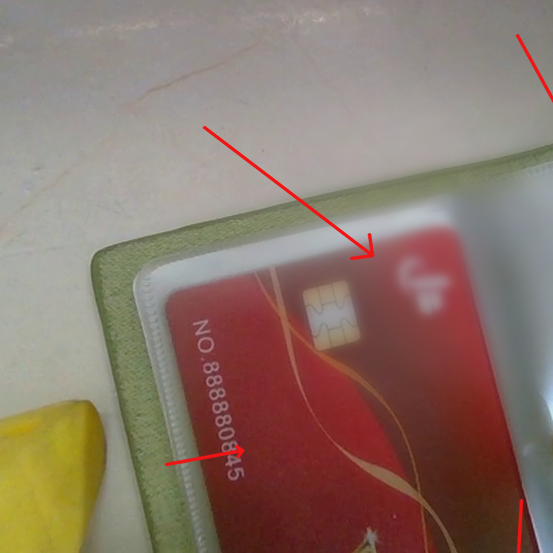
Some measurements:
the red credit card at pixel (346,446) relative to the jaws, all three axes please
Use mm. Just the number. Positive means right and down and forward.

(3, 2, -2)

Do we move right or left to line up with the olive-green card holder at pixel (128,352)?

left

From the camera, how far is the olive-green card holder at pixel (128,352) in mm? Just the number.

96

